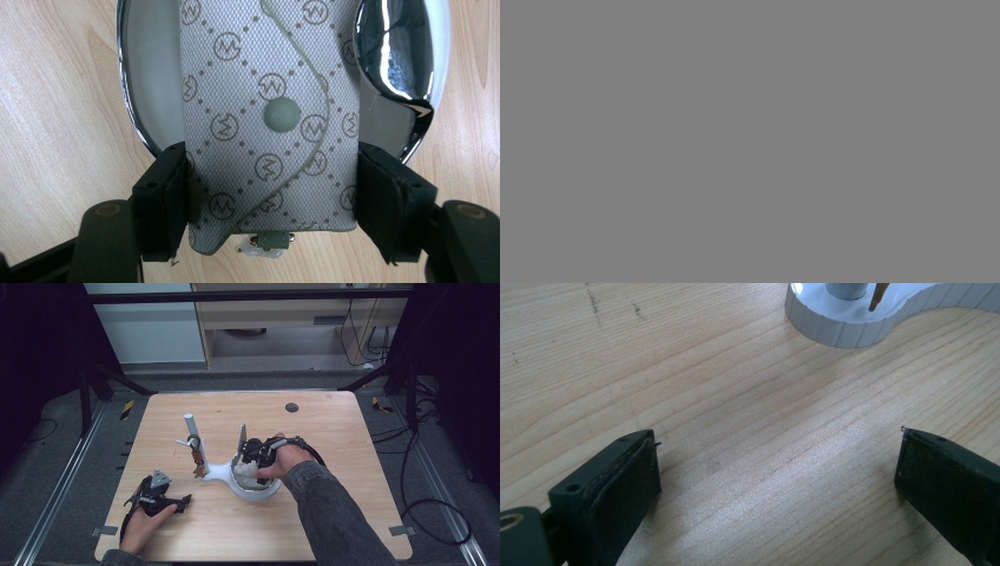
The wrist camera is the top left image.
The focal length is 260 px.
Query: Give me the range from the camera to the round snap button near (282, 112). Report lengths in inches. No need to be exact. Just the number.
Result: 3
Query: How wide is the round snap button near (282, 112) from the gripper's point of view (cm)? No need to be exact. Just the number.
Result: 1
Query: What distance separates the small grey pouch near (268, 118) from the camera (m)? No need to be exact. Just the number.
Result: 0.08
